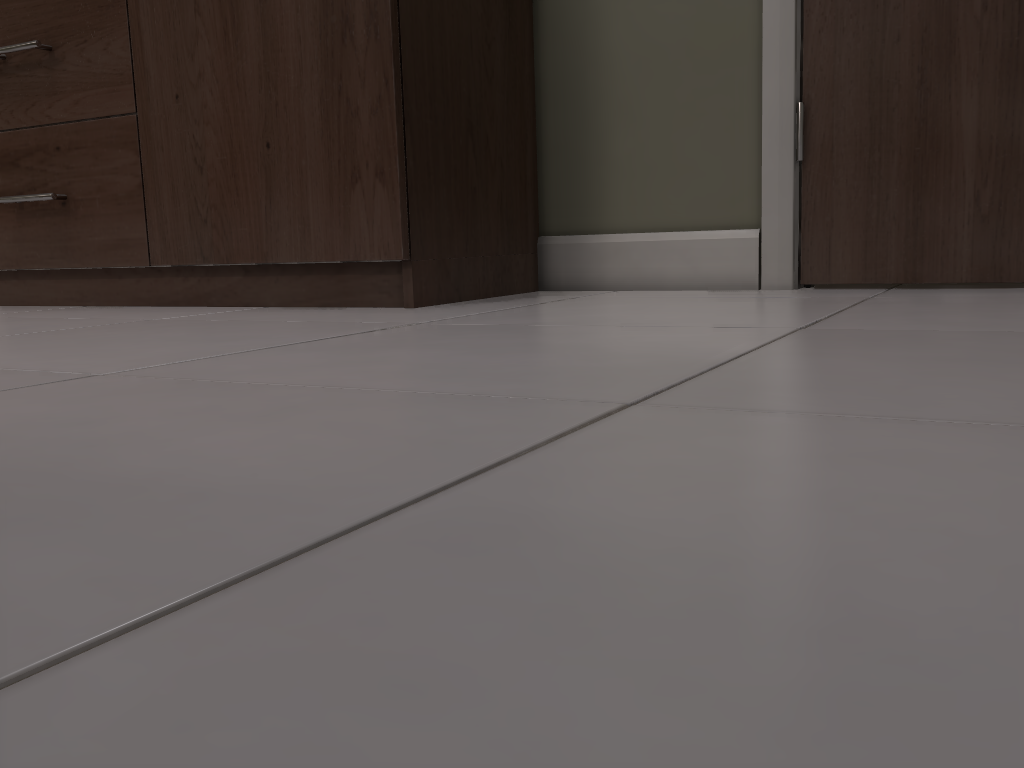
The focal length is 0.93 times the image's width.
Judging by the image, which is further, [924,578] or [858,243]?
[858,243]

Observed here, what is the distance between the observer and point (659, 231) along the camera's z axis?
5.460ft

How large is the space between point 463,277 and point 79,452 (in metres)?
1.101

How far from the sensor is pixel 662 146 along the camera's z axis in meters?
1.640

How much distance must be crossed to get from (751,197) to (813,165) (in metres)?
0.108

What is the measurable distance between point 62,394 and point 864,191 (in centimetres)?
123.7

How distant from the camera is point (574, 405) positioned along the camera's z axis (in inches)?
21.75

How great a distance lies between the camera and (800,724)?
7.40 inches

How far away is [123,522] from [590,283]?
1428mm

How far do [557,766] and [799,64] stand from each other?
1.524 metres

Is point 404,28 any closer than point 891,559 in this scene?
No

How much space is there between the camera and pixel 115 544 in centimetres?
31.9

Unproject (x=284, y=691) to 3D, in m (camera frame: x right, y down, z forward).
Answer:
(-0.050, 0.067, 0.210)

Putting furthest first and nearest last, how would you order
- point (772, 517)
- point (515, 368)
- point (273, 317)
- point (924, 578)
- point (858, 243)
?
point (858, 243)
point (273, 317)
point (515, 368)
point (772, 517)
point (924, 578)

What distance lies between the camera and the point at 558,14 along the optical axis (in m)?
1.694

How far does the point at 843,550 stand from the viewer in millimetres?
289

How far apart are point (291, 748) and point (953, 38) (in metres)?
1.520

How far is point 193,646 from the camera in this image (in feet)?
0.771

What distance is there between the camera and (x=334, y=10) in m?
1.389

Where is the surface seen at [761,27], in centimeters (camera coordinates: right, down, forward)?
(39.8, -56.9, 153.5)

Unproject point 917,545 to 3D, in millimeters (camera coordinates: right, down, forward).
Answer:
(123, 49, 291)

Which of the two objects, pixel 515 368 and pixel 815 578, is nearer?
pixel 815 578

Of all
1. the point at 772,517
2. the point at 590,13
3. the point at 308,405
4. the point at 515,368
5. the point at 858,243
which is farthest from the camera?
the point at 590,13
